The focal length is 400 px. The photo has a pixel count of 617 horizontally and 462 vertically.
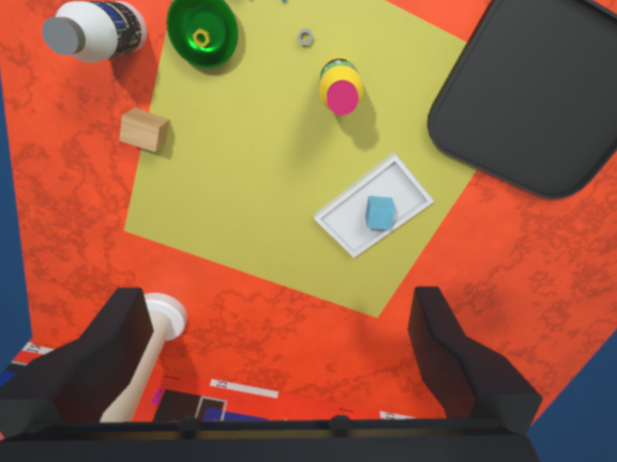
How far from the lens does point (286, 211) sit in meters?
0.575

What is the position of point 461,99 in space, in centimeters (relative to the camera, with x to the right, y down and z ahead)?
(18.6, -16.0, 48.6)

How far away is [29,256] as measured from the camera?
2.070ft

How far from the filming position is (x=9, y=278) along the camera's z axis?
1468 mm

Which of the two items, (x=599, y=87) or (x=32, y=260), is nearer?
(x=599, y=87)

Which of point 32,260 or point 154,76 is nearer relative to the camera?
point 154,76

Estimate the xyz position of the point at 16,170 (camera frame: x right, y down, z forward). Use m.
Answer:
(-0.397, -0.082, 0.559)

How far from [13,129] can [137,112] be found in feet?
0.577

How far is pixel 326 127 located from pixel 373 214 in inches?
5.04

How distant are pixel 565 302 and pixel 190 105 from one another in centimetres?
63.9

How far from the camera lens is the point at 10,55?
1.591ft

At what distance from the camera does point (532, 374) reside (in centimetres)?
72.6

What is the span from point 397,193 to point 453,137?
0.329ft

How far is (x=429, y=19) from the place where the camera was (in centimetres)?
44.8

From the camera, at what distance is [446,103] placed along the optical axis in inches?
19.23

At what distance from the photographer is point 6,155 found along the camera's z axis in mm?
1232

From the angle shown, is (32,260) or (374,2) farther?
(32,260)
